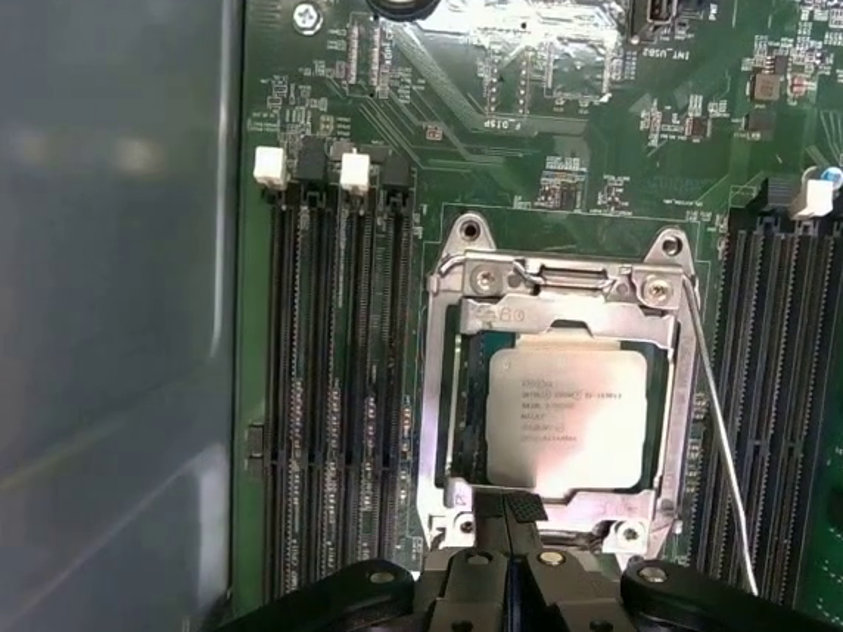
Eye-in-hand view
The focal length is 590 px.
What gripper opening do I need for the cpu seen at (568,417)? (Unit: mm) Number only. 44
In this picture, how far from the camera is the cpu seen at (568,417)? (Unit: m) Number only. 0.160
